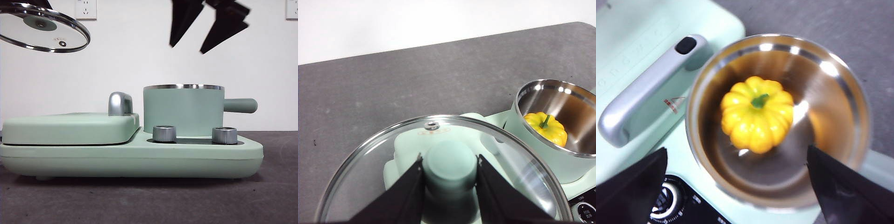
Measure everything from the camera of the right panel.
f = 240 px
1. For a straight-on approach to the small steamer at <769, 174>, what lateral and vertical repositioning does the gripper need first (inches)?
1.3 inches to the right and 3.7 inches down
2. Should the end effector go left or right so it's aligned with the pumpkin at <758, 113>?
Right
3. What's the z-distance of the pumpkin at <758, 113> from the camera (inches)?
9.3 inches
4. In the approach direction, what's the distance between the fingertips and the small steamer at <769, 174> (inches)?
3.9 inches
